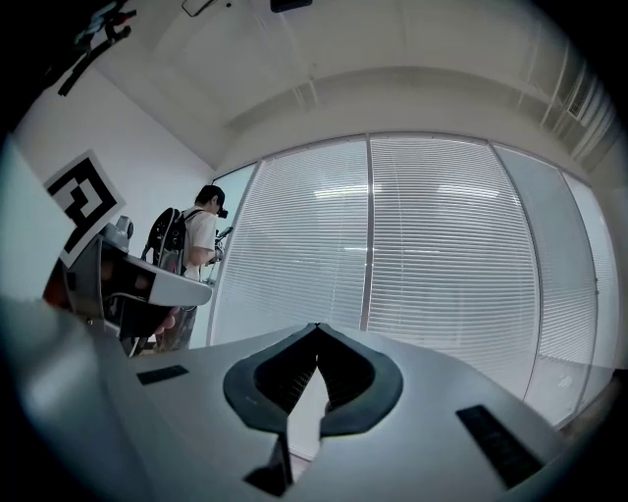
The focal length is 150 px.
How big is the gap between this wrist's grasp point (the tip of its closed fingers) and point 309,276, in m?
0.728

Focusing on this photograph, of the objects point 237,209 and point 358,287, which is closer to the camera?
point 358,287

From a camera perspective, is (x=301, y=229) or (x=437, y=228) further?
(x=301, y=229)

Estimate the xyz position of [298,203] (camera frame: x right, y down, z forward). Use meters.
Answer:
(-0.119, -0.329, 1.034)

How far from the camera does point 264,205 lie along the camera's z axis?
3.750ft

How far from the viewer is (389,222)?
2.567ft

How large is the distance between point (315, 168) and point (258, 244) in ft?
2.465

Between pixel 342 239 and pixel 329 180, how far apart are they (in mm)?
483

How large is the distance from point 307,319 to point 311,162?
118.8 centimetres

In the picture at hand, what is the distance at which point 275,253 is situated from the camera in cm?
94.9

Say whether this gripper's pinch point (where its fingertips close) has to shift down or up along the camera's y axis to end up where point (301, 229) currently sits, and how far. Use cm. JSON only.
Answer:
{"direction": "up", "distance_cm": 17.7}

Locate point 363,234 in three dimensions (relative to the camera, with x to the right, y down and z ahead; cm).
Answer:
(27.1, -8.1, 81.0)

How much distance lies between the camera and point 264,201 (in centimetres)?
115.9

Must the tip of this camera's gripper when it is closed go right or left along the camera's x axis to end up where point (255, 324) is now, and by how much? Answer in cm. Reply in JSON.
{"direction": "left", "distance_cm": 36.1}

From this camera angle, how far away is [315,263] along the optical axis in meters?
0.843

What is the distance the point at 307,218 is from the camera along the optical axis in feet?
3.167

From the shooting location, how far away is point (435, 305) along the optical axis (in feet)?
1.852

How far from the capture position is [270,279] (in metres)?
0.894

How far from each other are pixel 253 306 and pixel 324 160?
4.007 feet

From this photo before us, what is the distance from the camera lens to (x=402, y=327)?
58.3 centimetres

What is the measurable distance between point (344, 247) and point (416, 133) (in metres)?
1.228

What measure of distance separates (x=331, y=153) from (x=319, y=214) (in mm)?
625

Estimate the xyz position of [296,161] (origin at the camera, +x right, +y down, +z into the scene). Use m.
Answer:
(-0.168, -0.799, 1.226)

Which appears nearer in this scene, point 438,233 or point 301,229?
point 438,233

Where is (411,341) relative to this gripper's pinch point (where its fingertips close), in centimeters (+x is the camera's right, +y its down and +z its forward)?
(44.8, 37.3, 43.9)
